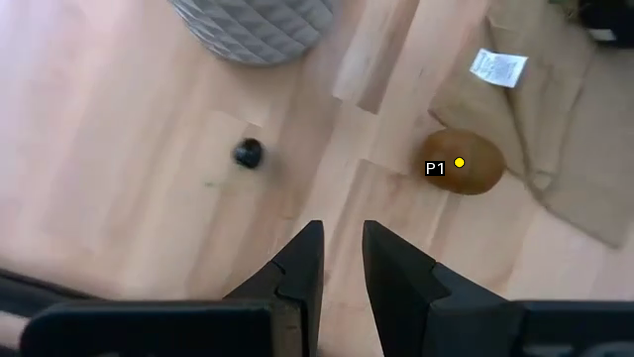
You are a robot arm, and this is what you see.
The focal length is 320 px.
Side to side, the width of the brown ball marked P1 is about 2.6 inches.
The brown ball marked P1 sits 10.0 inches from the camera.
